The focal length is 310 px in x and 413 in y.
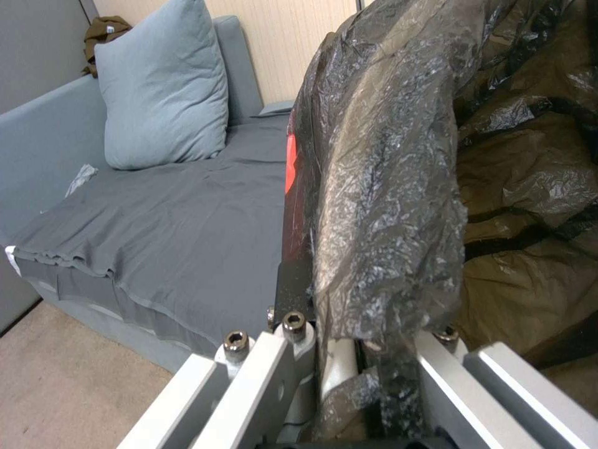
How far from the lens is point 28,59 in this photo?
1.18m

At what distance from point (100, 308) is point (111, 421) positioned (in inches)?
8.56

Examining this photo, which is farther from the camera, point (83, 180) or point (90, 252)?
point (83, 180)

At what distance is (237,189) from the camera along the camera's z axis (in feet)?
2.45

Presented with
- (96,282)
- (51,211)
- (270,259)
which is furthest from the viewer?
(51,211)

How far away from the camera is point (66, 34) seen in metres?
1.28

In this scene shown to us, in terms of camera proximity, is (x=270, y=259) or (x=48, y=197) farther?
(x=48, y=197)

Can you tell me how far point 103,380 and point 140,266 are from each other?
41.2cm

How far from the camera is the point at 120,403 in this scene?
0.80 m

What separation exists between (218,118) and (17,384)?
900 mm

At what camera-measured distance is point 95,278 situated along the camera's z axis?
0.67 meters

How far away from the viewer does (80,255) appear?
0.72 meters

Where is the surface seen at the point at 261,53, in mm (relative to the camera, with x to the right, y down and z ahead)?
(-128, -467, 1072)

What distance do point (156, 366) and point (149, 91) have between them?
0.67m

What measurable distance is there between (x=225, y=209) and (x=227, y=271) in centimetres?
18.2

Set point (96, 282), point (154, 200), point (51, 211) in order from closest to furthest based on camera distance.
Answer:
point (96, 282), point (154, 200), point (51, 211)

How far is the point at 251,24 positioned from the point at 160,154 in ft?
1.49

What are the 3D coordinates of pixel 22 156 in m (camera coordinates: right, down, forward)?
(-0.996, -0.200, 1.086)

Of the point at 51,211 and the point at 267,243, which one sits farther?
the point at 51,211

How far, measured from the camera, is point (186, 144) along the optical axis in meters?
0.97

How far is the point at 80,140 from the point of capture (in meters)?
1.22

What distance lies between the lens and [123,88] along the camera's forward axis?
109.1cm

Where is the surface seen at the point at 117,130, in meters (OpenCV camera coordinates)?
(-0.669, -0.275, 1.118)
